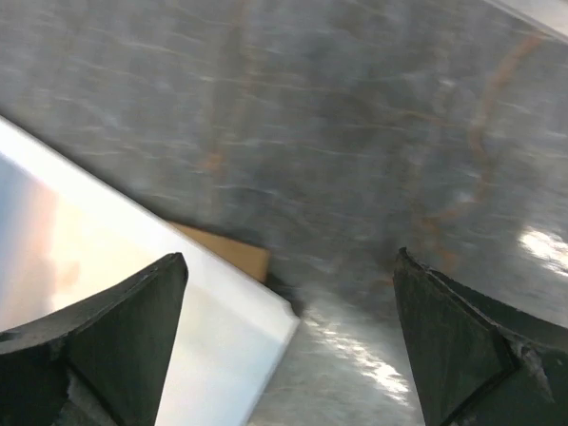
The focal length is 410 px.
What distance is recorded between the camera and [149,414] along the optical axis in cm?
11.2

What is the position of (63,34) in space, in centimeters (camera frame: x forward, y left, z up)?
(19.5, 10.4, 8.4)

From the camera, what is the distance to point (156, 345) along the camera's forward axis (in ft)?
0.383

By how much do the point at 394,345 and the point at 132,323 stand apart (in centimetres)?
10.1

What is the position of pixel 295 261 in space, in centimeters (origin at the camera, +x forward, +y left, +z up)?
(16.7, -0.5, -1.9)

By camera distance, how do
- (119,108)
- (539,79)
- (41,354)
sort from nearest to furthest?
(41,354), (539,79), (119,108)

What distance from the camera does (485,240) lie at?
0.140m

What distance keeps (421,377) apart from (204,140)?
12.2cm

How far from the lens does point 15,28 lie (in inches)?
8.10

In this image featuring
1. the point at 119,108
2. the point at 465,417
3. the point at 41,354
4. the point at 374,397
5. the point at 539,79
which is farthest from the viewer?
the point at 119,108

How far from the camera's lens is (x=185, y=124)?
0.584ft

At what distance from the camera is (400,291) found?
0.456 ft

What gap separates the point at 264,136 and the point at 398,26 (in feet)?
0.208

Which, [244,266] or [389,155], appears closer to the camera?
[389,155]

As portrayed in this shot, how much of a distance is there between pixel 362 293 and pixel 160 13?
14.3 cm

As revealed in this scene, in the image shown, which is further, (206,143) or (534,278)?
(206,143)

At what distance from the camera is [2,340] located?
72 mm

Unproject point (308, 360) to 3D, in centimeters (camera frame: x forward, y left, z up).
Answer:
(17.1, -1.0, -6.2)

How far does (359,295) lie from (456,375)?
0.069 meters

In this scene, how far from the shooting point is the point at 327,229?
0.161 metres

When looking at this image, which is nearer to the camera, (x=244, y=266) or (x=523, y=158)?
(x=523, y=158)

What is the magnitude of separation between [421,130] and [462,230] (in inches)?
1.49

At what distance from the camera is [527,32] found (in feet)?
0.421
